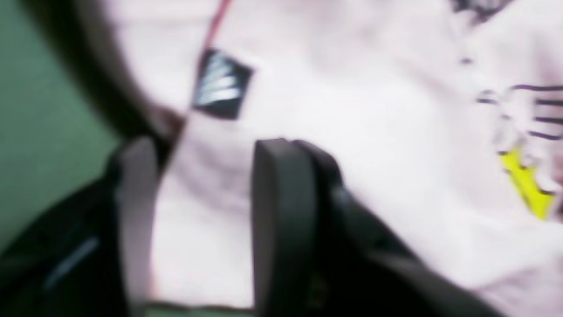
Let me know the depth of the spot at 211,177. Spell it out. Seventeen centimetres.
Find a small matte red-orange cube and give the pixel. No small matte red-orange cube visible.
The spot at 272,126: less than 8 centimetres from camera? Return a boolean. False
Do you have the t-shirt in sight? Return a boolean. True
